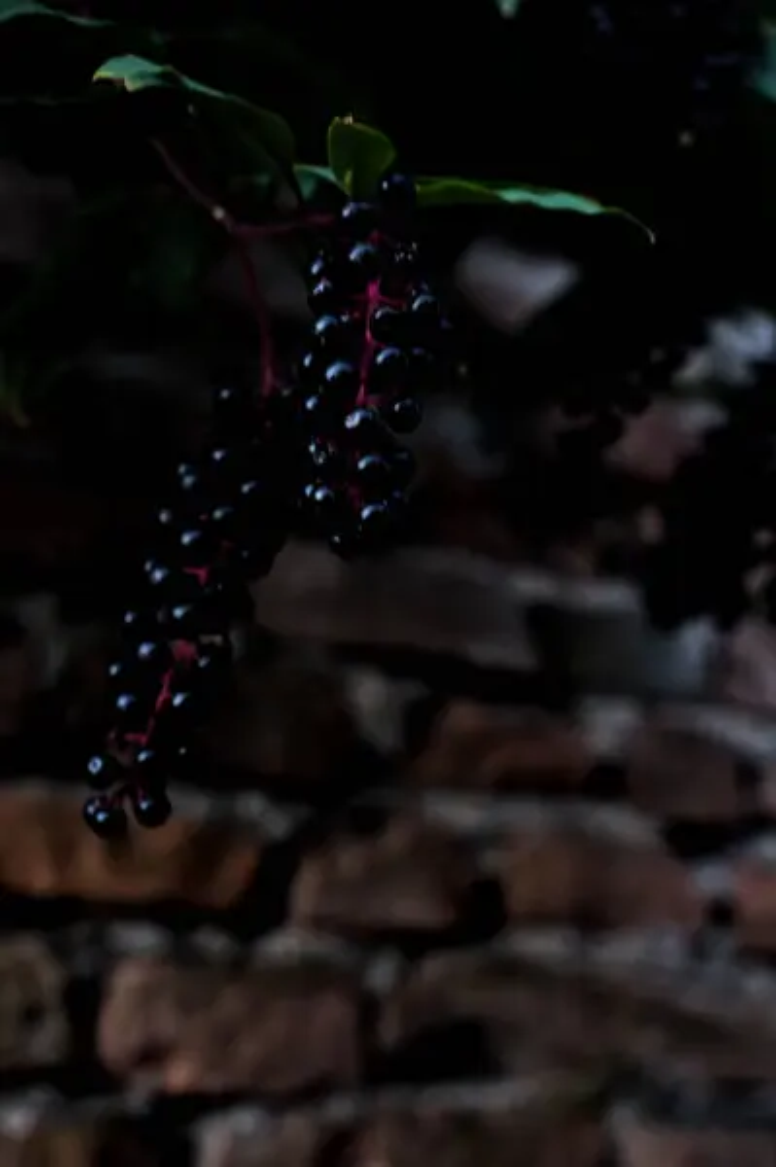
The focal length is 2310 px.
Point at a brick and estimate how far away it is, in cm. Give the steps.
Position in the image: (399, 603)
Edges: (259, 586), (524, 621)
Size in the image = sqrt((524 - 259)**2 + (621 - 586)**2) = 267 px
Actual size ~ 19.0 cm
Distance = focal length * actual size / size in the image = 2310 * 19.0 / 267 = 164.4 cm
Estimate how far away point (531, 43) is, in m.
1.353
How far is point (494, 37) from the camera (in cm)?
135.3
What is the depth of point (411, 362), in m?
1.055
